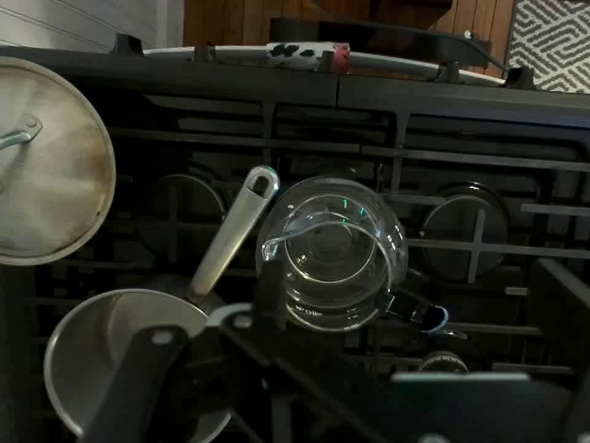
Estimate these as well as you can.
- point (1, 356) depth from viewpoint (m): 0.61
- camera-nearest of point (566, 250) and point (26, 19): point (566, 250)
- closer one (point (491, 368), point (13, 257)): point (13, 257)
- point (566, 250) → point (326, 285) length (m): 0.32
